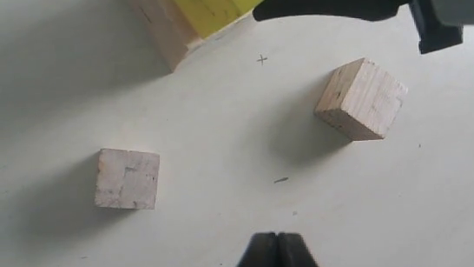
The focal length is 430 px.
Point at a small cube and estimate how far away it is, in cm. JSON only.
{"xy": [128, 174], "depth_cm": 29.0}
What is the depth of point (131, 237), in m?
0.33
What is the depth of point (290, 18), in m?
0.38
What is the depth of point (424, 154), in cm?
42.5
